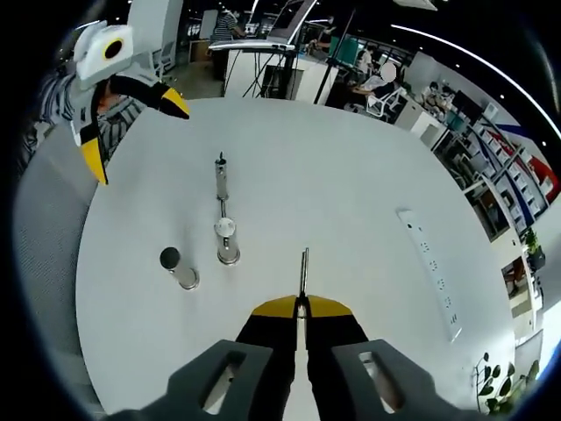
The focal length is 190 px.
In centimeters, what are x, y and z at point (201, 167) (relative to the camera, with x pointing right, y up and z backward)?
(-14.7, 7.7, -26.8)

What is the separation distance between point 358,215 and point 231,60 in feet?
6.36

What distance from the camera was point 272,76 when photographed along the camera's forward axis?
1930mm

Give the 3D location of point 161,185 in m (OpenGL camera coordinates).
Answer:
(-0.198, 0.044, -0.229)

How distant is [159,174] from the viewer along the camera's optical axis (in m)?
0.24

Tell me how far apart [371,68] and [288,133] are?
406.3 cm

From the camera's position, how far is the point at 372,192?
1.109ft

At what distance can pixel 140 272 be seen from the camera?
0.512 feet

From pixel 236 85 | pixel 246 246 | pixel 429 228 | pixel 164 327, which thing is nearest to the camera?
pixel 164 327

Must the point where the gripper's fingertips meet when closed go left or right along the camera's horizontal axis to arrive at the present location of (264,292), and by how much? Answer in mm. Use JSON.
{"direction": "left", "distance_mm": 34}

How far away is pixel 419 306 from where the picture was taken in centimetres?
21.8

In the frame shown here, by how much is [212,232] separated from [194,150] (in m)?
0.17

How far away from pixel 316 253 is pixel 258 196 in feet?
0.38

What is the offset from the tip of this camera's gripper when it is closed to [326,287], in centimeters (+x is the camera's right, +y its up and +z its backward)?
(3.8, -2.6, -8.4)

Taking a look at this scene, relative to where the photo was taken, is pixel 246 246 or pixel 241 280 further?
pixel 246 246

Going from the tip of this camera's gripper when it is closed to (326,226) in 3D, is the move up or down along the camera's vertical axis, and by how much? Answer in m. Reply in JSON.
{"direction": "up", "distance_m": 0.044}

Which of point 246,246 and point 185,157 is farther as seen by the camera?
point 185,157

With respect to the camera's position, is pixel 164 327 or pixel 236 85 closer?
pixel 164 327

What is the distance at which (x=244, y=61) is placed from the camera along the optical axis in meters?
1.33

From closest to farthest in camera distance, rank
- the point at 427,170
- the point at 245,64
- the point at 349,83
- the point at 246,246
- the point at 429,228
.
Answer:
the point at 246,246 < the point at 429,228 < the point at 427,170 < the point at 245,64 < the point at 349,83

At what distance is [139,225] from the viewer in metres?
0.19

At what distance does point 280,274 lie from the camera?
206mm

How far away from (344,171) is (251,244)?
9.37 inches

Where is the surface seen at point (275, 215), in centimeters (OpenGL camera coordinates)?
(-2.2, -0.1, -25.1)

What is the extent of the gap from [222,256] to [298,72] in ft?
6.58

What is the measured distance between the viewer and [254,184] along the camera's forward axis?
0.896 ft

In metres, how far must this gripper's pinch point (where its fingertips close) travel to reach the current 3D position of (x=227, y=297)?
0.09
